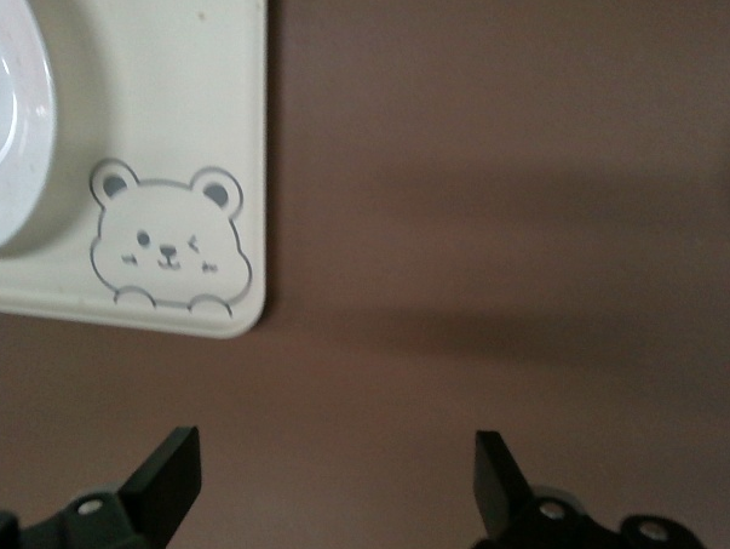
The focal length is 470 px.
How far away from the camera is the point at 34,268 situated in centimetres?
33.6

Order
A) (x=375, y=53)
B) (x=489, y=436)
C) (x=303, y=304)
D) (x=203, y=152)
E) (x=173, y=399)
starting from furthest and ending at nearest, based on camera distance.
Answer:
(x=173, y=399) > (x=303, y=304) > (x=203, y=152) > (x=375, y=53) > (x=489, y=436)

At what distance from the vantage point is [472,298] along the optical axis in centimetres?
30.4

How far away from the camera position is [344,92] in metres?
0.276

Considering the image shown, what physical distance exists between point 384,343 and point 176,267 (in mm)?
151

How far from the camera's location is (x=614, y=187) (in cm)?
27.3

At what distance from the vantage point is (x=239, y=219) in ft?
0.989

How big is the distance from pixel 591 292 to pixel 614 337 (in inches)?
1.40

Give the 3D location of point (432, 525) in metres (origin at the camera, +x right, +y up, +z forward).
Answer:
(0.053, -0.196, 0.365)

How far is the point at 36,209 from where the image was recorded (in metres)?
0.319

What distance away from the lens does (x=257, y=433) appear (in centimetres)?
35.8

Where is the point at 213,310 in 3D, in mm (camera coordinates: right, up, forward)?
(-104, -25, 324)

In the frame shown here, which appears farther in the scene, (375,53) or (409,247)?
(409,247)

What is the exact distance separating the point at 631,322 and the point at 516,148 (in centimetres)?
13.5

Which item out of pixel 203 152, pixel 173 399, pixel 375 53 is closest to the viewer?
pixel 375 53

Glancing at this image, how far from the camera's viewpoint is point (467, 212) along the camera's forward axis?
0.288m

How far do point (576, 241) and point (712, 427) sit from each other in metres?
0.164

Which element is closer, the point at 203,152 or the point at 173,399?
the point at 203,152

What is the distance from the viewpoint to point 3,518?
4.22 inches

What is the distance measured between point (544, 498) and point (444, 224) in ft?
0.661

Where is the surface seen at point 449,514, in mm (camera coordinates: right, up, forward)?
(65, -185, 360)

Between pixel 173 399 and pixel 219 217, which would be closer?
pixel 219 217

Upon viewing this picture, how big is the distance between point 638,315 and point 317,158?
8.90 inches
